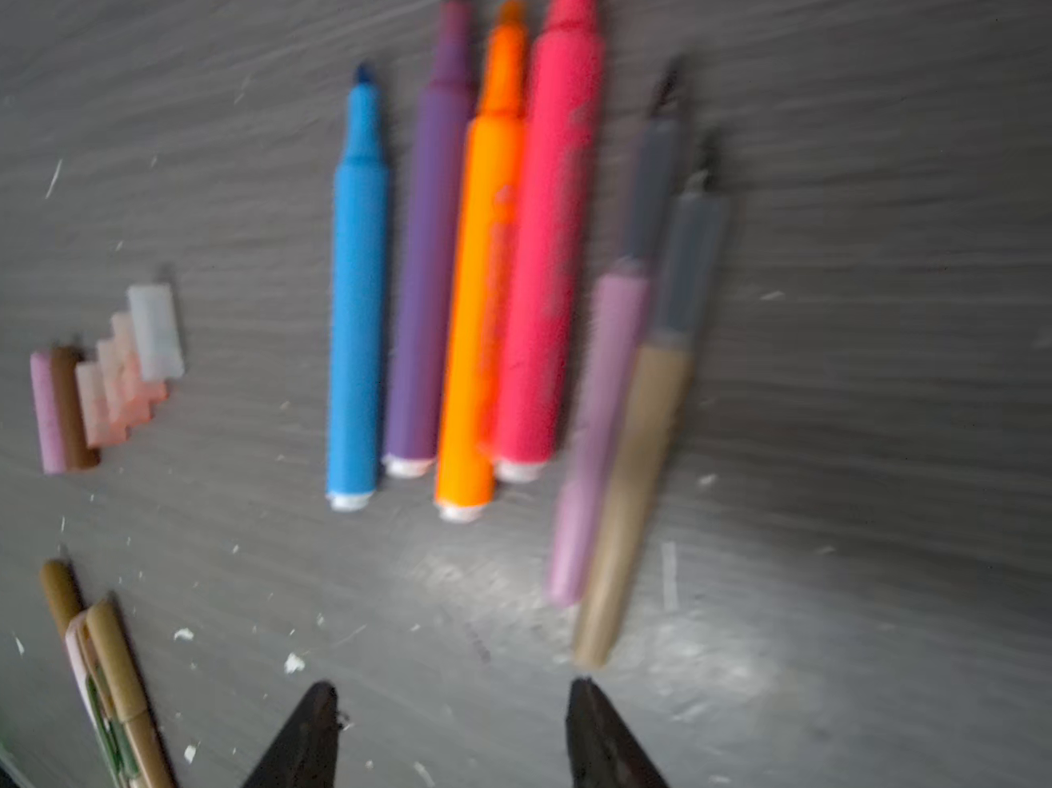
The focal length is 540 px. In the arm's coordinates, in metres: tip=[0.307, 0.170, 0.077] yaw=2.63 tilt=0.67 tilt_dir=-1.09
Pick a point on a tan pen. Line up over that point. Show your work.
Tan pen: at (663, 361)
Going straight down, the gripper lands at: (566, 586)
Gap right in the image ≈ 0.023 m
Gap up in the image ≈ 0.055 m
Image right, in the arm's axes = (cos(yaw), sin(yaw)) = (cos(2.63), sin(2.63)) = (-0.872, 0.490)
Image up, in the arm's axes = (-sin(yaw), cos(yaw)) = (-0.490, -0.872)
Move = gap right × image right + gap up × image up = 0.023 × (-0.872, 0.490) + 0.055 × (-0.490, -0.872) = (-0.047, -0.037) m
Target = tip + move = (0.307, 0.170) + (-0.047, -0.037) = (0.260, 0.133) m
Length of the move = √((-0.047)² + (-0.037)²) = 0.060 m
Lined up before moving (within 0.02 m)? 0.060 ≥ 0.02, so no
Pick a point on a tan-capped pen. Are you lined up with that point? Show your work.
Tan-capped pen: at (151, 784)
Going straight down, the gripper lands at: (566, 586)
Gap right in the image ≈ -0.212 m
Gap up in the image ≈ -0.149 m
Image right, in the arm's axes = (cos(yaw), sin(yaw)) = (cos(2.63), sin(2.63)) = (-0.872, 0.490)
Image up, in the arm's axes = (-sin(yaw), cos(yaw)) = (-0.490, -0.872)
Move = gap right × image right + gap up × image up = -0.212 × (-0.872, 0.490) + (-0.149) × (-0.490, -0.872) = (0.258, 0.026) m
Target = tip + move = (0.307, 0.170) + (0.258, 0.026) = (0.565, 0.196) m
Length of the move = √(0.258² + 0.026²) = 0.259 m
Lined up (within 0.02 m)? 0.259 ≥ 0.02, so no
